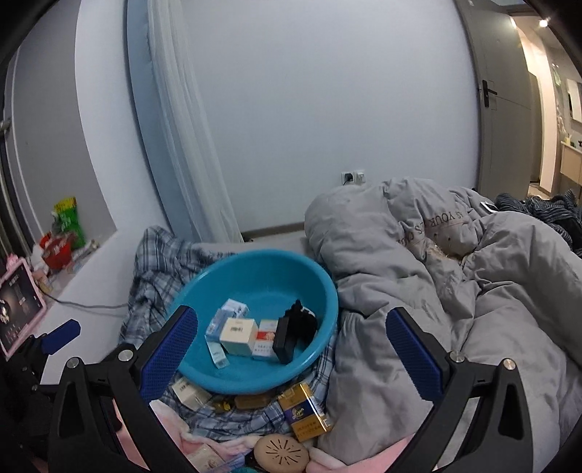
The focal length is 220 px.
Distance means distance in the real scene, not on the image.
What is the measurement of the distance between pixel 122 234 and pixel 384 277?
0.848m

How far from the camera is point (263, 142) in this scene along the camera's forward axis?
4.381 feet

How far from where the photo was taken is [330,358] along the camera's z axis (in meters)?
0.347

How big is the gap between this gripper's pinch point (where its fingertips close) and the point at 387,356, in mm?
222

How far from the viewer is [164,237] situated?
0.662m

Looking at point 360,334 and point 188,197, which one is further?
point 188,197

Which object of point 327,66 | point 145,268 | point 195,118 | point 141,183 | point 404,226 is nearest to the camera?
point 404,226

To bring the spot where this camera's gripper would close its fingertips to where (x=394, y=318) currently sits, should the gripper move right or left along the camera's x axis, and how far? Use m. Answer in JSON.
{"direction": "right", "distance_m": 0.052}

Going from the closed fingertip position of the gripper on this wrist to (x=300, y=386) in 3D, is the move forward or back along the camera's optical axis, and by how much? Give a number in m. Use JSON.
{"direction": "forward", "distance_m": 0.146}

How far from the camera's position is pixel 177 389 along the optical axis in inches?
12.14

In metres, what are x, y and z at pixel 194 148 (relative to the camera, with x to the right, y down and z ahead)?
(-0.409, -0.406, 0.838)

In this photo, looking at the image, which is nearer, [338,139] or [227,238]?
[227,238]

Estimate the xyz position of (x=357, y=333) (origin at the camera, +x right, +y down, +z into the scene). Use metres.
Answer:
(0.108, 0.147, 0.328)

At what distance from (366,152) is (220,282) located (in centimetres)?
129.0

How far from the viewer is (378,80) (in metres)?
1.078

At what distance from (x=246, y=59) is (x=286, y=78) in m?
0.287

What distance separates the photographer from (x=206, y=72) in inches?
41.41

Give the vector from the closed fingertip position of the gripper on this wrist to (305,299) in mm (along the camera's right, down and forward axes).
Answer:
(34, 90, 356)

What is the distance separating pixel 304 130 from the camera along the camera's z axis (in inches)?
50.85

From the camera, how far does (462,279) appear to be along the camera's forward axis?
36.7cm

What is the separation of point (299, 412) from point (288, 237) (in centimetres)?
139.9

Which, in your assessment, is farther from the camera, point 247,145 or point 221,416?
point 247,145

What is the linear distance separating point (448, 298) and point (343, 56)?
1431 mm

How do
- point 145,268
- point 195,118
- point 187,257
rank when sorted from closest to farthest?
1. point 145,268
2. point 187,257
3. point 195,118

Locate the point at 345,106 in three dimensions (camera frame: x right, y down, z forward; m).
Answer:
(0.354, -0.863, 1.194)

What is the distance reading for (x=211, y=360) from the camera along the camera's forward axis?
0.401m

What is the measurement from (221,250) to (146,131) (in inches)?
24.95
